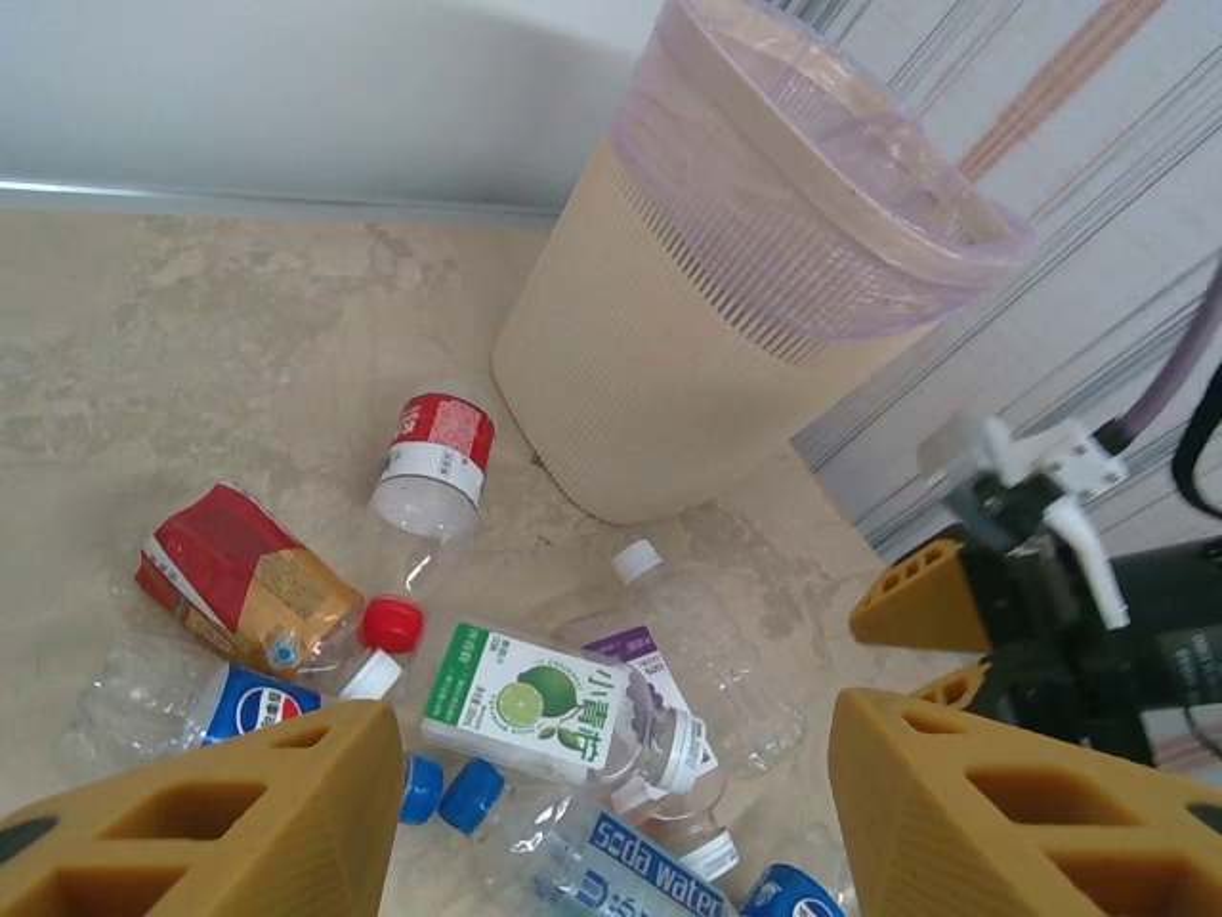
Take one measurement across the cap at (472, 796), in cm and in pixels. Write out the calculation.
True size: about 2.2 cm
Edges: (453, 783), (491, 809)
Size in pixels = sqrt((491 - 453)^2 + (809 - 783)^2) = 46 px
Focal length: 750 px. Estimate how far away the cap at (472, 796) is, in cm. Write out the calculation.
Distance = focal length * true size / size in pixels = 750 * 2.2 / 46 = 35.9 cm
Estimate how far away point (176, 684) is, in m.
0.30
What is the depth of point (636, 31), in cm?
77.0
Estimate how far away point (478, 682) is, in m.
0.38
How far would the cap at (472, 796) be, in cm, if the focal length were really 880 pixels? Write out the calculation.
Distance = focal length * true size / size in pixels = 880 * 2.2 / 46 = 42.1 cm
